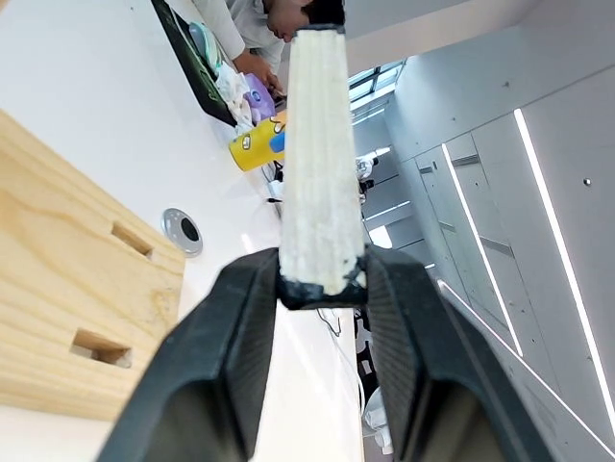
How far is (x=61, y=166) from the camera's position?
0.595 ft

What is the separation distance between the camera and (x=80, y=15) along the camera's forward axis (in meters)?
0.30

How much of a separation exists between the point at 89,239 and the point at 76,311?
48 mm

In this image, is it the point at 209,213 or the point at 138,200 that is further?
the point at 209,213

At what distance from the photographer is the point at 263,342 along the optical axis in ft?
0.25

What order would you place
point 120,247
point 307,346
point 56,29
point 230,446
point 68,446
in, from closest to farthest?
point 230,446, point 68,446, point 120,247, point 56,29, point 307,346

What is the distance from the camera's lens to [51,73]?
0.766 ft

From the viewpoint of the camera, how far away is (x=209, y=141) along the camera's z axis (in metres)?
0.51

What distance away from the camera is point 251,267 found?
0.08 m

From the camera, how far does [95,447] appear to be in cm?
16.1

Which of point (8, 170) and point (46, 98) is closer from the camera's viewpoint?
point (8, 170)

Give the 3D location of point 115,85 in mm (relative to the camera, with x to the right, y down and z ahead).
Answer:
(-212, -170, 313)

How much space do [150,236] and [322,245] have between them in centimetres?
19.5

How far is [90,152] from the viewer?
242mm

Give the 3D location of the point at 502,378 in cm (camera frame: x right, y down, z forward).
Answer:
(3.5, 2.5, 5.4)

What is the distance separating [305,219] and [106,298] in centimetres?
15.3

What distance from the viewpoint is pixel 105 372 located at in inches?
6.32

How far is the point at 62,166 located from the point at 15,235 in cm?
6.1

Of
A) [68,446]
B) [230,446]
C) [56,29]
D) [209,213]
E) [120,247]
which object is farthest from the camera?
[209,213]

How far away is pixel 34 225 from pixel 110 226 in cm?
4.8

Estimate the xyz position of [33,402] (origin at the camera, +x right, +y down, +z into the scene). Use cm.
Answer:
(-13.0, 7.4, 13.3)

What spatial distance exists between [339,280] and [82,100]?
0.30 metres

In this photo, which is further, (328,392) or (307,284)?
(328,392)
